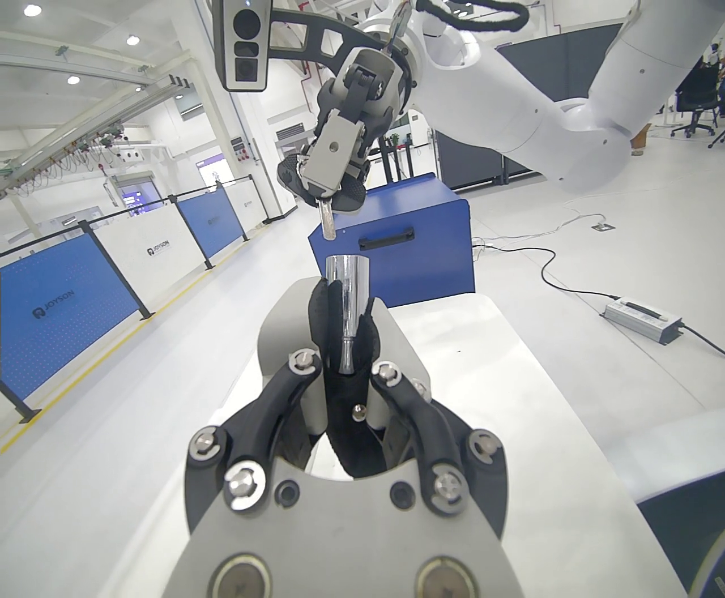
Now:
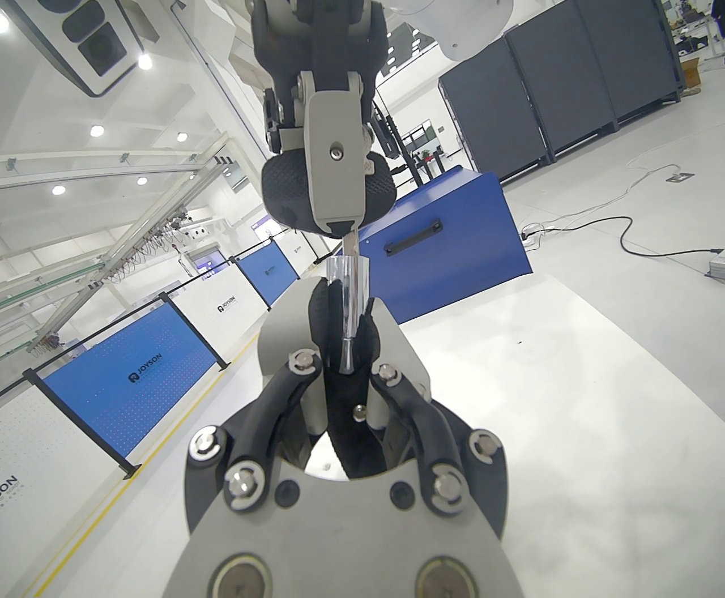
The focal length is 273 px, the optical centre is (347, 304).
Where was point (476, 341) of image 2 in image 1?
[425, 344]
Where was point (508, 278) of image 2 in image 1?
[455, 292]
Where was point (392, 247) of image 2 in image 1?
[366, 243]
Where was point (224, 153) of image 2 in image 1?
[181, 73]
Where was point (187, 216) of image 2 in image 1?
[122, 135]
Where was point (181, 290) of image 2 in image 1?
[105, 222]
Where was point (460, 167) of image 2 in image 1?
[432, 175]
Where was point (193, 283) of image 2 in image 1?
[121, 217]
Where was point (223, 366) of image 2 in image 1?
[146, 315]
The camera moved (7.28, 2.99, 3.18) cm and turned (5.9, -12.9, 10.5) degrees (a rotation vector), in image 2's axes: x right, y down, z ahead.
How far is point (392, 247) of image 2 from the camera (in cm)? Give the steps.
Same point in image 1: (366, 243)
Lens distortion: small
With the camera's turn undone = (366, 243) rotated by (-5.9, 12.9, -10.5) degrees = (419, 262)
Shift in x = 419 - 392 = 27 px
Pixels from centre = 419 - 347 = 72 px
Depth = (focal length · move right - pixels from centre · move ahead) / shift = (273 · 7.28 - 72 · 3.18) / 27 = (1987.44 - 228.96) / 27 = 1758.48 / 27 = 65.1 cm
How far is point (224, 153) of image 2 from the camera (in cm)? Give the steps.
Same point in image 1: (181, 73)
Lens distortion: too large to triangulate
Depth ≈ 512.7 cm
